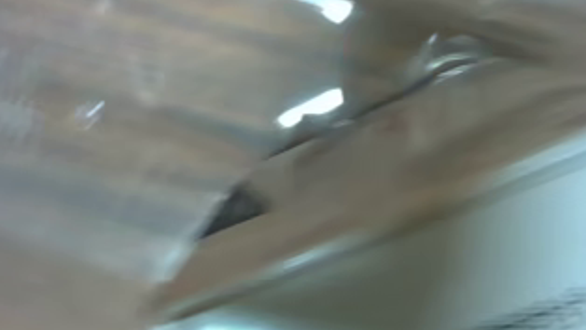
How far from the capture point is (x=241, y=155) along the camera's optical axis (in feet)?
0.68

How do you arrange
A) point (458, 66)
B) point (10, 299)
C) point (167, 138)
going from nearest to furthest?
1. point (458, 66)
2. point (167, 138)
3. point (10, 299)

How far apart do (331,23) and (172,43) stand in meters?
0.05

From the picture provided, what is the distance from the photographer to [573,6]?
0.591ft

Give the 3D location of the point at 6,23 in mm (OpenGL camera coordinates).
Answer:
(-99, 49, -209)

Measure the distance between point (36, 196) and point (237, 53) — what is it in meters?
0.09

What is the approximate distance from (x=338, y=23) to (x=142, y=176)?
0.09m

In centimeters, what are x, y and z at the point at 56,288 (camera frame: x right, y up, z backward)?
(-9.1, -4.8, -23.0)

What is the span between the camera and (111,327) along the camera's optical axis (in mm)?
230

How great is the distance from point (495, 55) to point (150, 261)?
0.14m

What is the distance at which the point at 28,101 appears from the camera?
0.702 feet

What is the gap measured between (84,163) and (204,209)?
0.153 ft

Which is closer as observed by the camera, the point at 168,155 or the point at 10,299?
the point at 168,155

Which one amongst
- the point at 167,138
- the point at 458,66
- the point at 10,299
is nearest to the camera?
the point at 458,66

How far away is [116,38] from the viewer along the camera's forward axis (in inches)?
8.02

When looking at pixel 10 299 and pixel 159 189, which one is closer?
pixel 159 189

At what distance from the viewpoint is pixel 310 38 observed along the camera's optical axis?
0.636ft

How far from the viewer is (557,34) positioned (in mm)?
182

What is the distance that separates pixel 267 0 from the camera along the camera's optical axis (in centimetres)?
19.4

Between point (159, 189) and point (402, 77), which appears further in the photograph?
point (159, 189)

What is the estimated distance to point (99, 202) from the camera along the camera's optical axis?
8.60 inches

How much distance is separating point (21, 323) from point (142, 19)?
0.428 feet

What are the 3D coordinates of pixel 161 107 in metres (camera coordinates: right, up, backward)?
(-0.045, 0.020, -0.207)
